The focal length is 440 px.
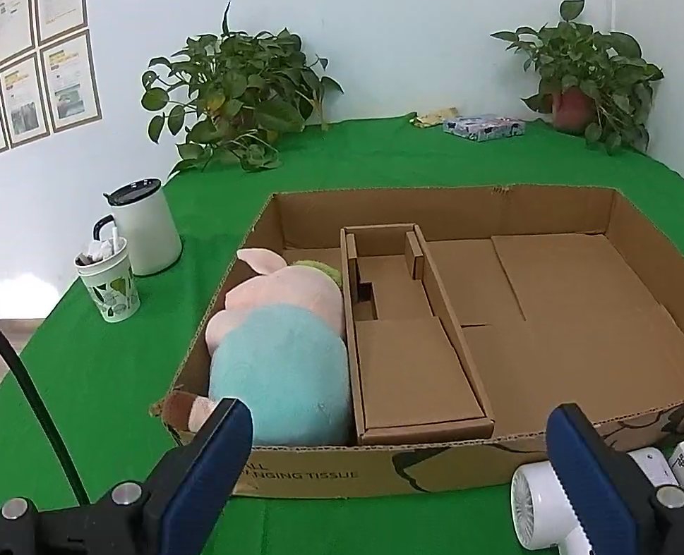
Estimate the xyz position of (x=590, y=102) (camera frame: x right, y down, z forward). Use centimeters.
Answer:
(65.4, -48.1, 95.9)

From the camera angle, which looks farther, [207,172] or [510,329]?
[207,172]

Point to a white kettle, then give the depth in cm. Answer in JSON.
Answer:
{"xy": [145, 228], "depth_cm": 53.3}

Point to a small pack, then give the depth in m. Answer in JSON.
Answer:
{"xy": [483, 127], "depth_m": 0.994}

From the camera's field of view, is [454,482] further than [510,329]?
No

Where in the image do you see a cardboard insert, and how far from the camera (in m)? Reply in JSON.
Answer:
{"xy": [409, 348], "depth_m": 0.301}

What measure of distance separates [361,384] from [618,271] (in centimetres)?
38.0

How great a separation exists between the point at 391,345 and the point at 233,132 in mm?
816

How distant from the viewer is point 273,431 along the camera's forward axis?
24.5 centimetres

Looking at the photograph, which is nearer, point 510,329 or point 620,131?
point 510,329

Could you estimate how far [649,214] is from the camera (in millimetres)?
607

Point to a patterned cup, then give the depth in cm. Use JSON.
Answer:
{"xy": [109, 284], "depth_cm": 45.3}

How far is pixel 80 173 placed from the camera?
4.316 feet

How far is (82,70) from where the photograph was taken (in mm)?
1135

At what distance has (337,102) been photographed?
1.225m

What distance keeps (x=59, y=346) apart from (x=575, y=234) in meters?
0.693

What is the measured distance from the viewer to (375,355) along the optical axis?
0.974ft

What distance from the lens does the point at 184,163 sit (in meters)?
0.971

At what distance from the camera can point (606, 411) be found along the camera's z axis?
0.972 ft

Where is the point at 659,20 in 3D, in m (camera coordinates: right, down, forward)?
(0.799, -0.689, 0.754)

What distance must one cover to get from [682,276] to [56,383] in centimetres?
70.0
